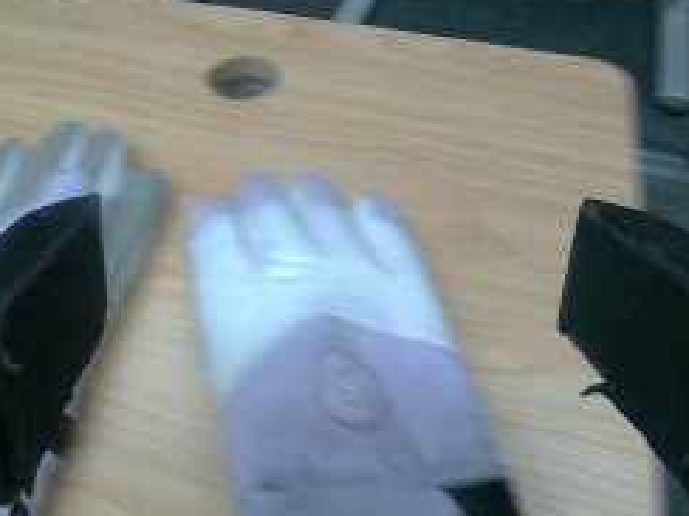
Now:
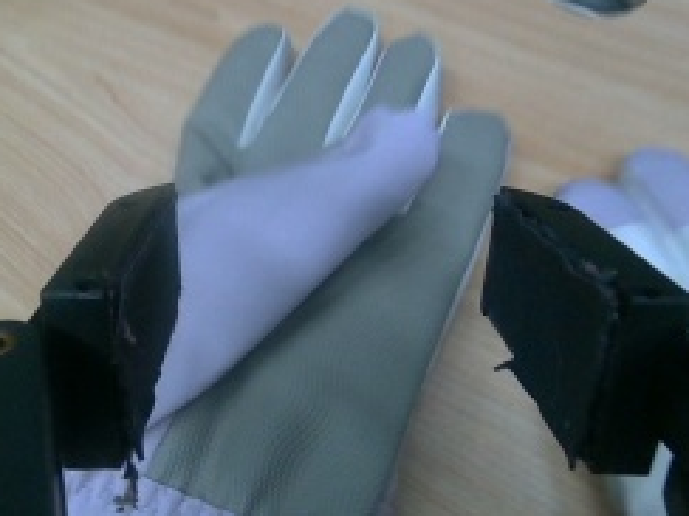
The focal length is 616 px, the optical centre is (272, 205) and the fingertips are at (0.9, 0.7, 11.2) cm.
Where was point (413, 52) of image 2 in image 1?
[103, 138]
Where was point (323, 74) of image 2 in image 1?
[41, 162]
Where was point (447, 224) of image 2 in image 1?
[113, 237]
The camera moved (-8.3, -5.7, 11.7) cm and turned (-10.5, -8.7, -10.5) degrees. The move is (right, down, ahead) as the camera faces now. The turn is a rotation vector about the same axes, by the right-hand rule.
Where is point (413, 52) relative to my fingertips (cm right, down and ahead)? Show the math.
In image 1: (103, 138)
Lens distortion: small
With the camera's turn undone = (103, 138) rotated by (10.5, 8.7, 10.5) degrees = (221, 2)
Parallax in x = 221 − 413 = -192 px
Pixels from centre = 221 − 272 = -51 px
Depth = (focal length × move right − pixels from centre × move ahead) ÷ parallax = (616 × (-8.3) − (-51) × 11.7) ÷ (-192) = (-5112.8 − (-596.7)) ÷ (-192) = -4516.1 ÷ (-192) = 23.5 cm
Right of the camera = (x − centre x) × depth ÷ focal length = (413 − 272) × 23.5 ÷ 616 = 5.4 cm
Down from the camera = (y − centre y) × depth ÷ focal length = (52 − 205) × 23.5 ÷ 616 = -5.8 cm
Offset = (right, down, depth) − fingertips = (5.4, -5.8, 23.5) − (0.9, 0.7, 11.2) = (4.5, -6.5, 12.3) cm
Between the fingers? no
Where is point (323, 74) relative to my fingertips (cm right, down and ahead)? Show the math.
In image 1: (41, 162)
Lens distortion: small
With the camera's turn undone = (41, 162) rotated by (10.5, 8.7, 10.5) degrees = (158, 17)
Parallax in x = 158 − 323 = -165 px
Pixels from centre = 158 − 272 = -114 px
Depth = (focal length × move right − pixels from centre × move ahead) ÷ parallax = (616 × (-8.3) − (-114) × 11.7) ÷ (-165) = (-5112.8 − (-1333.8)) ÷ (-165) = -3779 ÷ (-165) = 22.9 cm
Right of the camera = (x − centre x) × depth ÷ focal length = (323 − 272) × 22.9 ÷ 616 = 1.9 cm
Down from the camera = (y − centre y) × depth ÷ focal length = (74 − 205) × 22.9 ÷ 616 = -4.9 cm
Offset = (right, down, depth) − fingertips = (1.9, -4.9, 22.9) − (0.9, 0.7, 11.2) = (1.0, -5.6, 11.7) cm
Between the fingers? no
